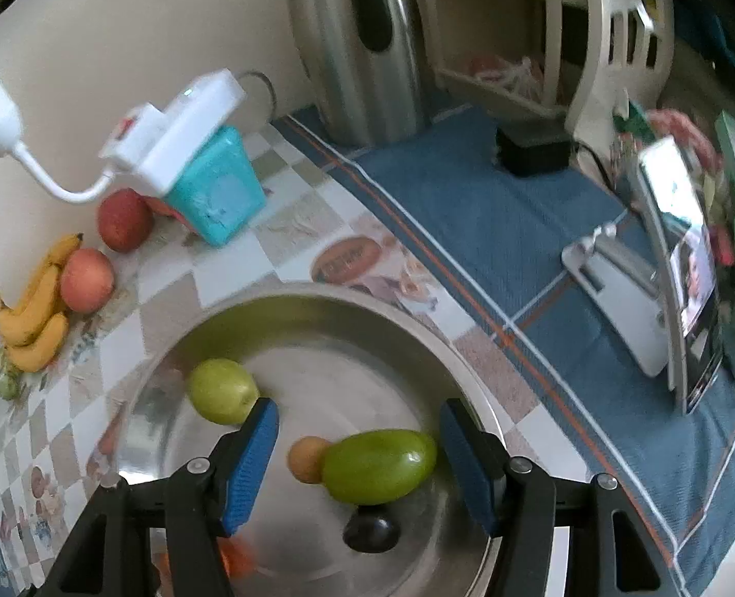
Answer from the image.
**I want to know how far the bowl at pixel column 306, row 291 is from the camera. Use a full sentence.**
Seen from the camera, the bowl at pixel column 306, row 291 lies at a depth of 17.7 centimeters.

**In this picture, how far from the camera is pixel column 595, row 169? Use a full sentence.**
Along the camera's viewing axis, pixel column 595, row 169 is 24.5 centimeters out.

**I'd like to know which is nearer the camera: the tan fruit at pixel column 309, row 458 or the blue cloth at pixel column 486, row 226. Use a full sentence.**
In this photo, of the tan fruit at pixel column 309, row 458 and the blue cloth at pixel column 486, row 226, the one closer to the camera is the tan fruit.

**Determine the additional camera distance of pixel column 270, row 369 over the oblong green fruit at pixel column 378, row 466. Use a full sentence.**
The difference in camera distance, pixel column 270, row 369 minus the oblong green fruit at pixel column 378, row 466, is 6.6 centimeters.

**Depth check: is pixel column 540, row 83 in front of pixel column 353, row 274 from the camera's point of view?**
No.

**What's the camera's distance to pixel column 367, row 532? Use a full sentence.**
Measured from the camera, pixel column 367, row 532 is 11.6 centimeters away.

